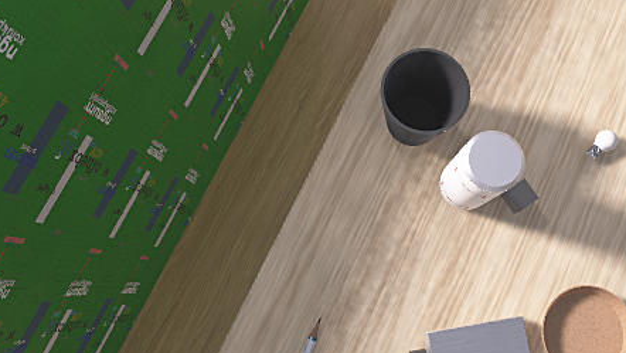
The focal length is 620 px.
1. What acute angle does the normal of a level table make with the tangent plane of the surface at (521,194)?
90°
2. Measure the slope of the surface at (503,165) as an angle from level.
0°
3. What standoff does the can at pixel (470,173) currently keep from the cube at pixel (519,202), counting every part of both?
1.2 cm
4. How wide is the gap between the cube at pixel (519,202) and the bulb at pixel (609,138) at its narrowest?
7.5 cm
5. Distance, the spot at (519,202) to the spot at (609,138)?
11.9 cm
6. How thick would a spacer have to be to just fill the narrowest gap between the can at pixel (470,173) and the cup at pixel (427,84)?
2.0 cm
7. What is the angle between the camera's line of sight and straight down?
10°
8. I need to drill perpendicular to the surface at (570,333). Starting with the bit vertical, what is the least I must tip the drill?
0°
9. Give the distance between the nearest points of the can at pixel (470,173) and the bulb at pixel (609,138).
10.5 cm
